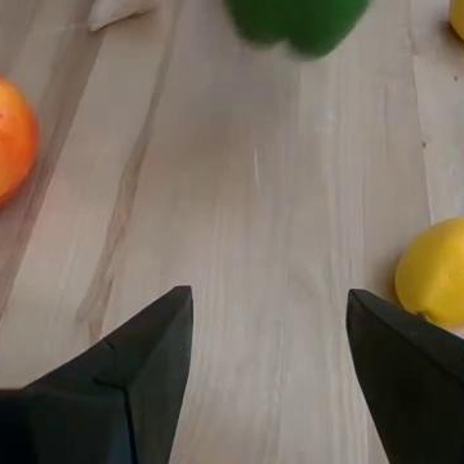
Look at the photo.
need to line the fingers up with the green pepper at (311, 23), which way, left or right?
Right
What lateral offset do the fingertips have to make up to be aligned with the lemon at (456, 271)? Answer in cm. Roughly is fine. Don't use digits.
Right ten centimetres
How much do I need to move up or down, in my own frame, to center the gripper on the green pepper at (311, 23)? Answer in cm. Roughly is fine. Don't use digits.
Up eight centimetres
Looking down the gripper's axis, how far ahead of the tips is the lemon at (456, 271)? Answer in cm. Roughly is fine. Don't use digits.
Nine centimetres
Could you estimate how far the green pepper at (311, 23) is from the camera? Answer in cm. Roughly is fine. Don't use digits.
Nineteen centimetres
